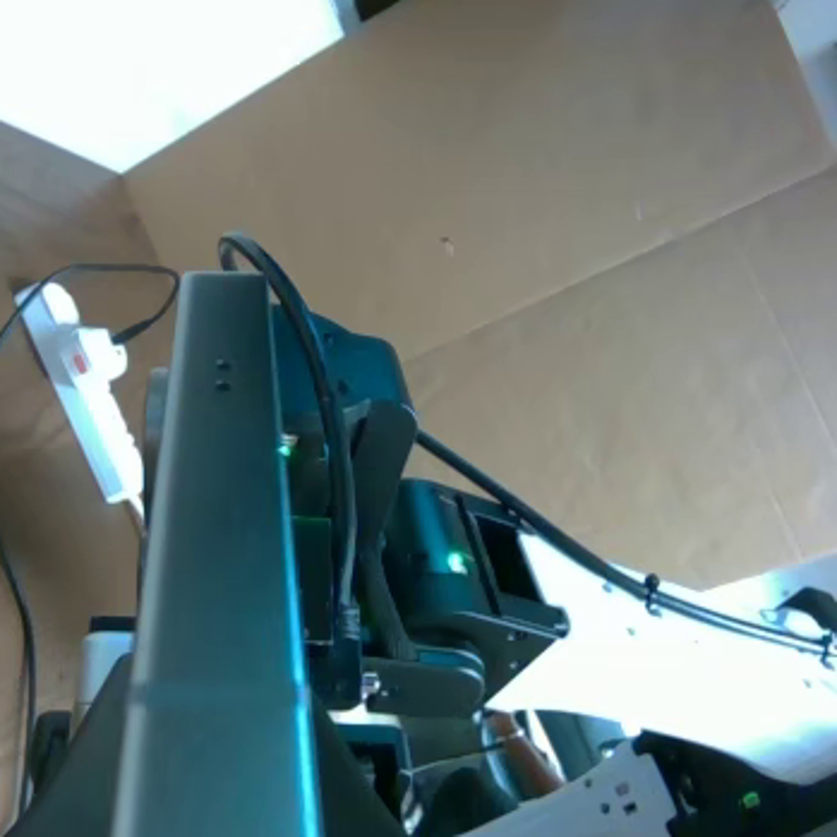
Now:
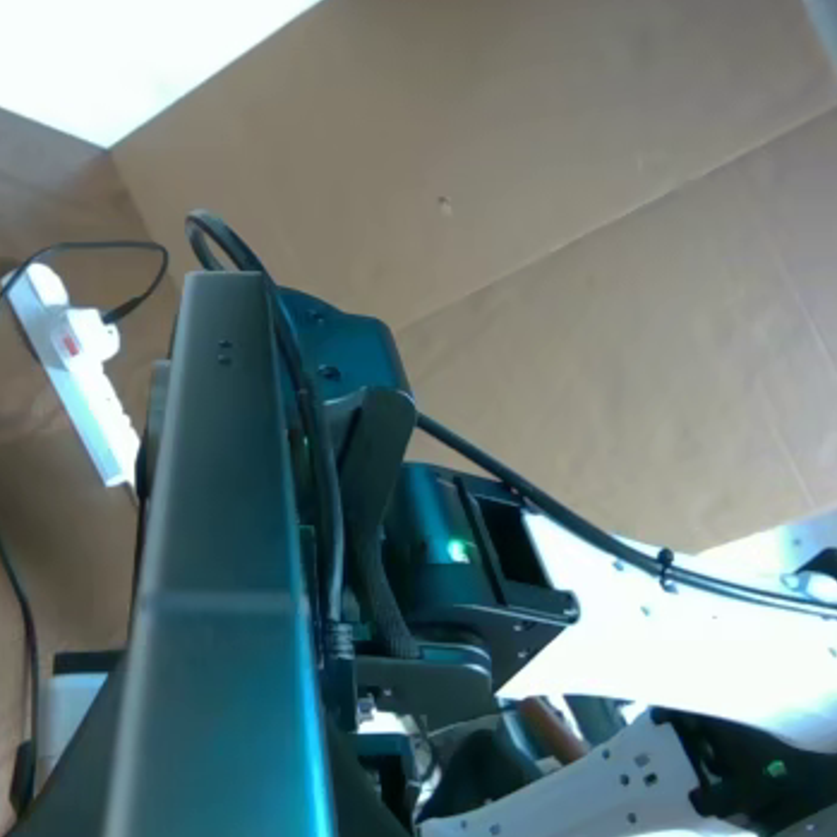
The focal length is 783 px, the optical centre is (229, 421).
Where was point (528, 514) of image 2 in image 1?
[524, 534]
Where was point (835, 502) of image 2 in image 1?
[822, 551]
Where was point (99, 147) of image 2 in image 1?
[114, 172]
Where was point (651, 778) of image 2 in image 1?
[630, 807]
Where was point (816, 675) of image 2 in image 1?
[790, 704]
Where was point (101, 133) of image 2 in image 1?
[116, 160]
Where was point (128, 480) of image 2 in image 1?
[129, 497]
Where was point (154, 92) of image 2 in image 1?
[171, 122]
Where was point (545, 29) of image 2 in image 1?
[552, 81]
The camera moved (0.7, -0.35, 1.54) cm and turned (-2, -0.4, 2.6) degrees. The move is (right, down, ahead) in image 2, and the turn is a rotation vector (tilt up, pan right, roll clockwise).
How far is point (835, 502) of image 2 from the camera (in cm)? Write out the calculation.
In image 1: (822, 551)
Lens distortion: too large to triangulate
Depth ≈ 87.9 cm
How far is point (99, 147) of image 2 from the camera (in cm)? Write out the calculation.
In image 1: (114, 172)
Lens distortion: small
With the camera's turn undone = (114, 172) rotated by (2, 0.4, -2.6) degrees = (106, 147)
Shift in x = 106 − 99 = 7 px, too small to triangulate
Depth ≈ 108.2 cm
